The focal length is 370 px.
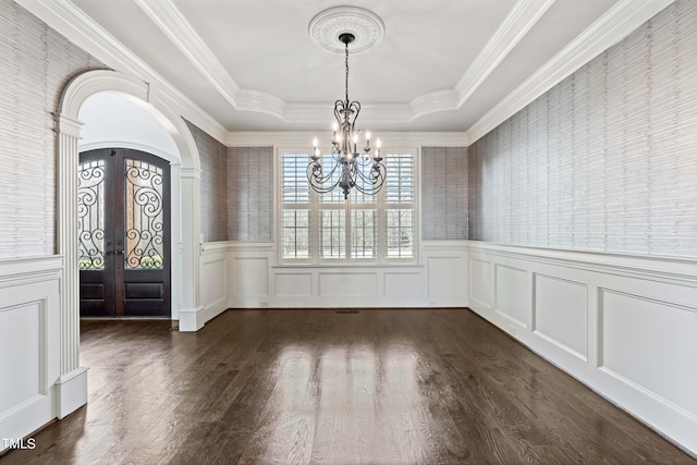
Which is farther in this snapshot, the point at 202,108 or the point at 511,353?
the point at 202,108

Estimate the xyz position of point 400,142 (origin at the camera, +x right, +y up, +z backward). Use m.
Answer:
(0.83, 1.45, -5.95)

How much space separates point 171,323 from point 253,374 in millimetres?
2489

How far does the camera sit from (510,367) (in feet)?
11.3

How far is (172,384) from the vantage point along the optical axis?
3068mm

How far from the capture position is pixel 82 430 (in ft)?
7.76

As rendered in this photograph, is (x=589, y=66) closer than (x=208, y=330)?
Yes

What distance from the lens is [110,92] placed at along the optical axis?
310 centimetres

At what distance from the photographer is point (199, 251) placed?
4.86m

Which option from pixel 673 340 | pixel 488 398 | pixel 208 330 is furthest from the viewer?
pixel 208 330

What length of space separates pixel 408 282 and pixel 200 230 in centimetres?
323

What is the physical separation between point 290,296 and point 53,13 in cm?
440

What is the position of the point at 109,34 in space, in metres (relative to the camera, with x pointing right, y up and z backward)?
(-1.90, 1.58, -2.94)

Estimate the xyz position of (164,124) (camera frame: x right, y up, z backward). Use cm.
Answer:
(-207, 121, -417)

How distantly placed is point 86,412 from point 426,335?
333 cm

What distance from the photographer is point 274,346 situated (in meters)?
4.04

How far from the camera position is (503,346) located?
4047mm

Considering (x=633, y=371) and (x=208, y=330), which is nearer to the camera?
(x=633, y=371)

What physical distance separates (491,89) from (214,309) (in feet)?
15.2

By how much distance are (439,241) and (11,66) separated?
5236 mm

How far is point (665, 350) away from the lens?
2.33m

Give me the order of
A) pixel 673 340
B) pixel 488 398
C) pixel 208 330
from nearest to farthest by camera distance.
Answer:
pixel 673 340 → pixel 488 398 → pixel 208 330

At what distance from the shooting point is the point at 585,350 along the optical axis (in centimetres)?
308
